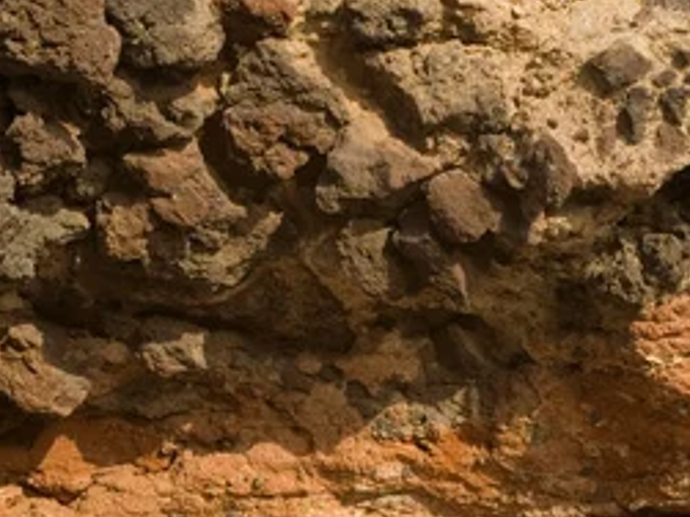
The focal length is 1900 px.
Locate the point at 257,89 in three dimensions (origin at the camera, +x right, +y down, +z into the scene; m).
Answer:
(-0.12, -0.24, 2.70)

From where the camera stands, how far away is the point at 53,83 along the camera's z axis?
2.67 m

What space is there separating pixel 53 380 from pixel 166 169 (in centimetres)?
44

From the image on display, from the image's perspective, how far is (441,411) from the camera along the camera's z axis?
121 inches

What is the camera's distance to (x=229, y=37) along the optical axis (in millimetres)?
2698

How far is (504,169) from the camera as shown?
2694mm

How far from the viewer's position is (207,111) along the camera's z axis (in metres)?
2.73

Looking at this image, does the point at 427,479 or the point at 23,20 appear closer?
the point at 23,20

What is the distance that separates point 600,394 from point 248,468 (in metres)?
0.60

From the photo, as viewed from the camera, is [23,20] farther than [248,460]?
No

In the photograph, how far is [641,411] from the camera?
2.98m

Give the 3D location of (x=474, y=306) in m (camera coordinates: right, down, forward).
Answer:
(0.20, 0.07, 2.90)

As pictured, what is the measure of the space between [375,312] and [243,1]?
591mm

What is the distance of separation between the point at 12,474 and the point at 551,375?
918 millimetres

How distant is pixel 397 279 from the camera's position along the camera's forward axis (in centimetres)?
285

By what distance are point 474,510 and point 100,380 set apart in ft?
2.15

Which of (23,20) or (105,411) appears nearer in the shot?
(23,20)

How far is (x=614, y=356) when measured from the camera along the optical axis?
9.47 feet

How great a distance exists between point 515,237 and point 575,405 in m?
0.41

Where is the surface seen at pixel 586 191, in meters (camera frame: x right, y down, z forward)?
(0.34, -0.09, 2.68)

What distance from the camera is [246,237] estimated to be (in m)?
2.82
